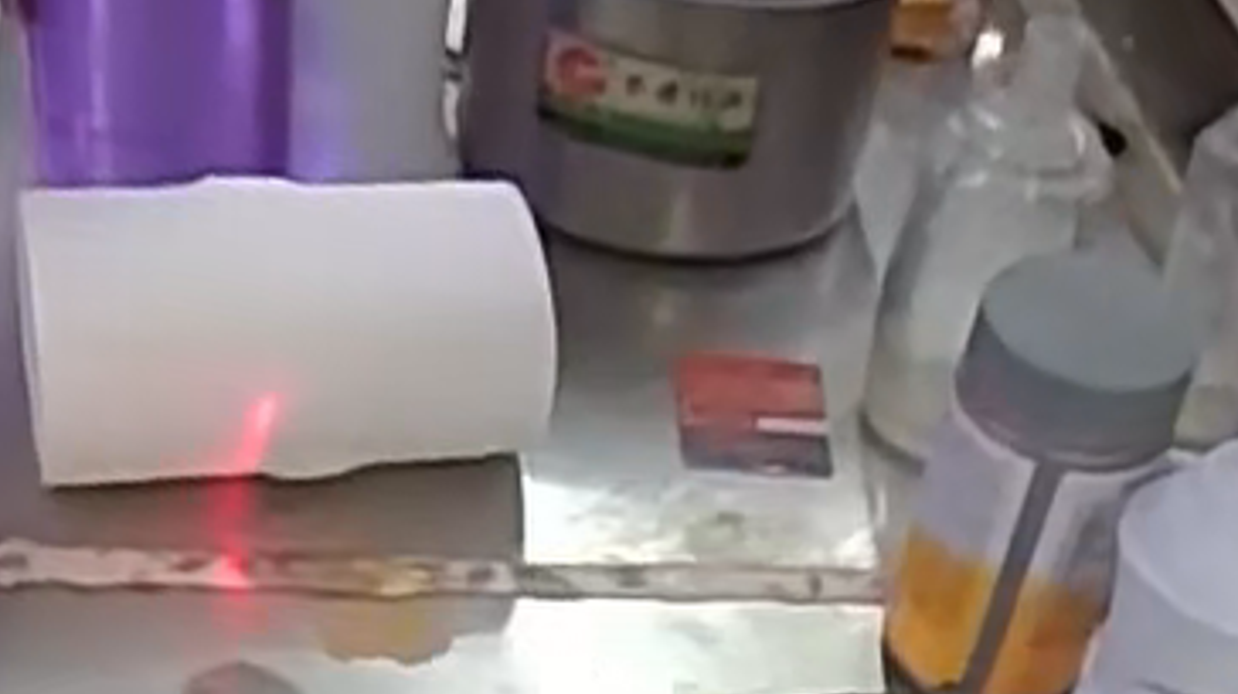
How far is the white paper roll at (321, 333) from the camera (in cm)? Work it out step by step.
Endpoints: (22, 337), (557, 327)
True span: about 13.9 cm
Span in the image = sqrt((557 - 22)^2 + (337 - 327)^2) = 535 px
Focal length: about 2210 px
Depth = focal length * true span / span in the image = 2210 * 13.9 / 535 = 57.4 cm
